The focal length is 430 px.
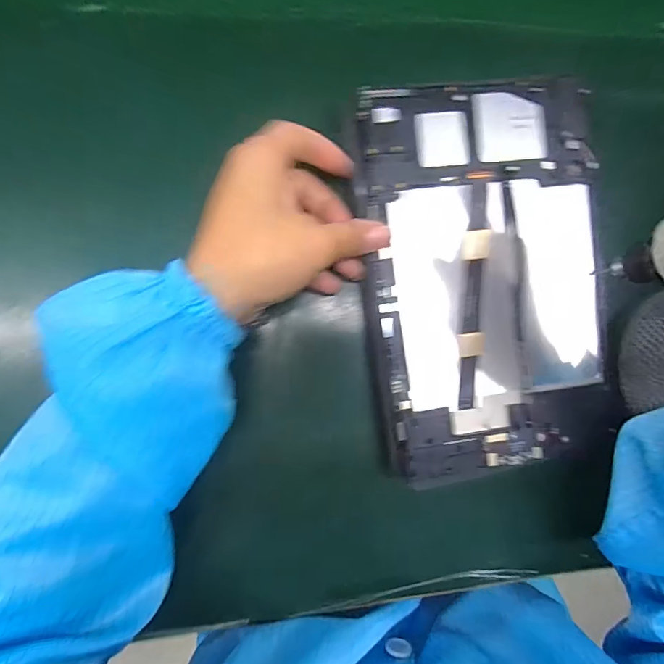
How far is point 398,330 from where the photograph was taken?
10.44 inches

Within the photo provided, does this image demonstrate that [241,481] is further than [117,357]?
Yes

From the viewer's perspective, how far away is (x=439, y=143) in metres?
0.266

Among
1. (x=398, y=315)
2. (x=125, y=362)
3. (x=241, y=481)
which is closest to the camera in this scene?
(x=125, y=362)

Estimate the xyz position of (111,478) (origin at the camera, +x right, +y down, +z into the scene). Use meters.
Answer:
(-0.099, 0.067, 0.200)

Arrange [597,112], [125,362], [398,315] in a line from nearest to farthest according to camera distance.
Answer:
[125,362]
[398,315]
[597,112]

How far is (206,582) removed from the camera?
28.1 centimetres

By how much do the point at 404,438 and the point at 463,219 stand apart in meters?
0.143

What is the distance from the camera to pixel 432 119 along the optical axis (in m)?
0.266

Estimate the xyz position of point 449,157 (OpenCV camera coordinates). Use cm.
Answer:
(7.4, -10.7, 26.6)

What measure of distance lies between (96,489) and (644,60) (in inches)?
18.73

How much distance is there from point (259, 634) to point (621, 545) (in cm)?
22.7

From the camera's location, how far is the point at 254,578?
290mm

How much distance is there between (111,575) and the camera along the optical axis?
0.739 feet

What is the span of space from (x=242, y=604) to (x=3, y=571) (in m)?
0.149

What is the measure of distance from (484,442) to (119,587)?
0.227 meters

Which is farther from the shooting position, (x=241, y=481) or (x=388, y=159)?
(x=241, y=481)

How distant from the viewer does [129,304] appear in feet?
0.679

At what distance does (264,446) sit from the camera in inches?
11.52

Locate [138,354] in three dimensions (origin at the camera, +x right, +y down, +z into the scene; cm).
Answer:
(-8.1, 1.0, 19.0)

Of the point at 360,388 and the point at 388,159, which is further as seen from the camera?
the point at 360,388

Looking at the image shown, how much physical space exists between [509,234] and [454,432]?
131 millimetres

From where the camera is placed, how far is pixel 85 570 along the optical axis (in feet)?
0.699
